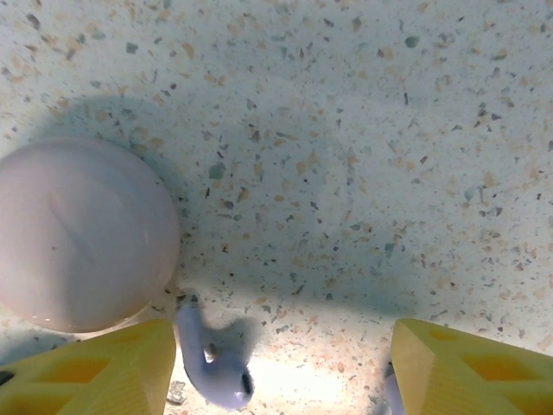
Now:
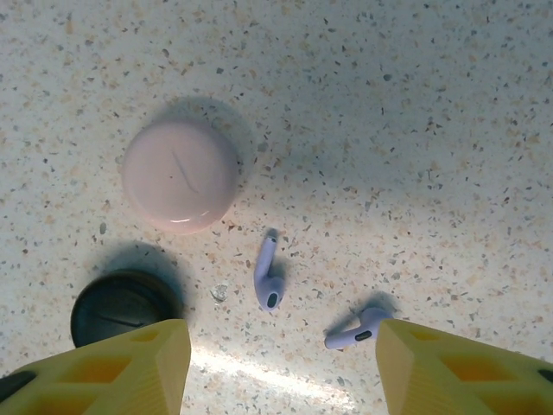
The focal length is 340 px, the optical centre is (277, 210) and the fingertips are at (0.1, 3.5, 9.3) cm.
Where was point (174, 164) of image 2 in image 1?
[54, 222]
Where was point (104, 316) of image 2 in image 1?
out of view
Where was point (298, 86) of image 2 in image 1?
[266, 65]
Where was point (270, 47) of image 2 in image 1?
[212, 1]
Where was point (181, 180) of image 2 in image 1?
[68, 245]
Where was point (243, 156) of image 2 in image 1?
[186, 189]
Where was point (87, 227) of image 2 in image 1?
out of view
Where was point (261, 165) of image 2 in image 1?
[217, 200]
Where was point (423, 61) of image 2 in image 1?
[470, 11]
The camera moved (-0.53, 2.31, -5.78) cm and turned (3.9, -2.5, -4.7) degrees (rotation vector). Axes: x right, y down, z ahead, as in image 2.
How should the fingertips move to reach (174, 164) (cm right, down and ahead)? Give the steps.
In image 1: (54, 222)
Lens distortion: small
With the camera's turn undone = (54, 222) rotated by (-3.9, 2.5, 4.7) degrees = (73, 227)
Disparity in x = 73 − 174 = -101 px
Pixels from centre = 73 − 277 = -204 px
Depth = (focal length × move right − pixels from centre × move ahead) ÷ disparity = (340 × (-0.53) − (-204) × (-5.78)) ÷ (-101) = (-180.2 − 1179.12) ÷ (-101) = -1359.32 ÷ (-101) = 13.5 cm
Right of the camera = (x − centre x) × depth ÷ focal length = (174 − 277) × 13.5 ÷ 340 = -4.1 cm
Down from the camera = (y − centre y) × depth ÷ focal length = (164 − 210) × 13.5 ÷ 340 = -1.8 cm
From the fingertips = (right, down, depth) − fingertips = (-4.1, -1.8, 13.5) − (0.1, 3.5, 9.3) = (-4.2, -5.3, 4.2) cm
If I closed now, would that point be between the fingertips? no
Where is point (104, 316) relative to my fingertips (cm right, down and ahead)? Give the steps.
In image 1: out of view, so can't triangulate
Depth ≈ 14.5 cm
Right of the camera = (x − centre x) × depth ÷ focal length = (104 − 277) × 14.5 ÷ 340 = -7.4 cm
Down from the camera = (y − centre y) × depth ÷ focal length = (316 − 210) × 14.5 ÷ 340 = 4.5 cm
From the fingertips = (right, down, depth) − fingertips = (-7.4, 4.5, 14.5) − (0.1, 3.5, 9.3) = (-7.5, 1.0, 5.2) cm
If I closed now, would that point be between the fingertips? no
